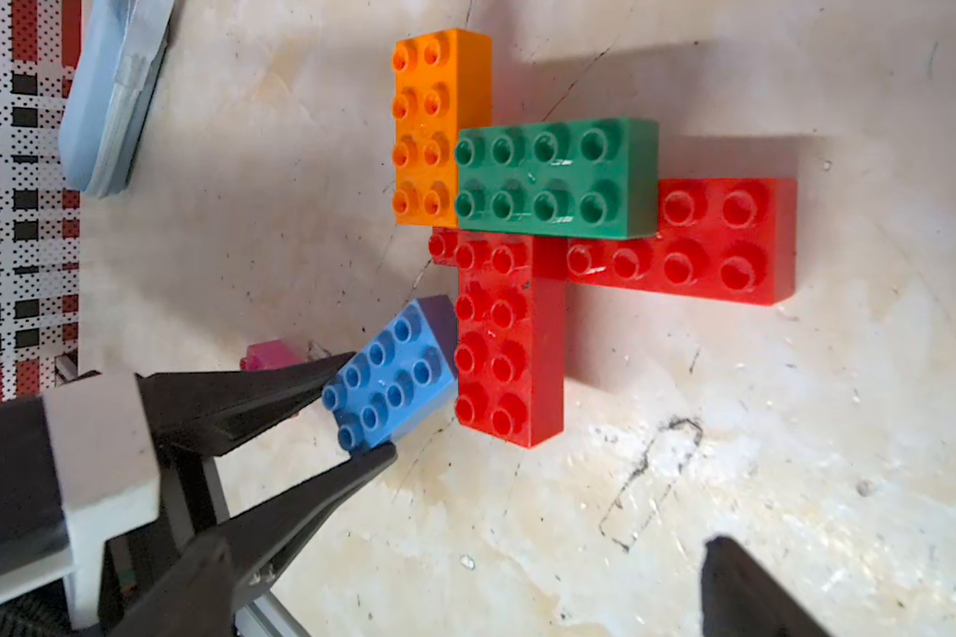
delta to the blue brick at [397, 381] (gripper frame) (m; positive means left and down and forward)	(+0.022, +0.059, +0.116)
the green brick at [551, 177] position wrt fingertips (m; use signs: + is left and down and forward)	(-0.027, -0.020, +0.104)
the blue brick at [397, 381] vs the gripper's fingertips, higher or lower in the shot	higher
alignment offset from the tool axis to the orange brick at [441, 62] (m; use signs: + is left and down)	(+0.006, -0.042)
